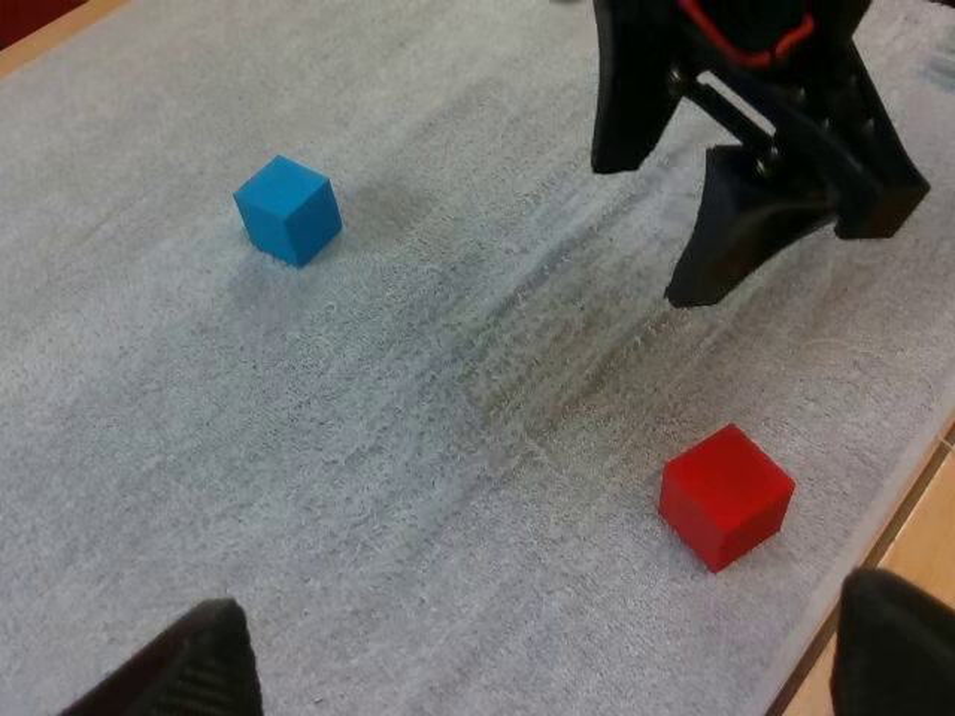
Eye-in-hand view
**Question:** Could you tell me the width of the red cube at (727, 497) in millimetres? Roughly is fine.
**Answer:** 54 mm

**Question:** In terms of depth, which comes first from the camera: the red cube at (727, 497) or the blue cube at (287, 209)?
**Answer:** the red cube

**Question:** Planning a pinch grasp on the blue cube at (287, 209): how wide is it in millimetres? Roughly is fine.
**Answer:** 56 mm

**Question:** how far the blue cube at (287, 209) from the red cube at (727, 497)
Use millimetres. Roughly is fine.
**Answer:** 285 mm

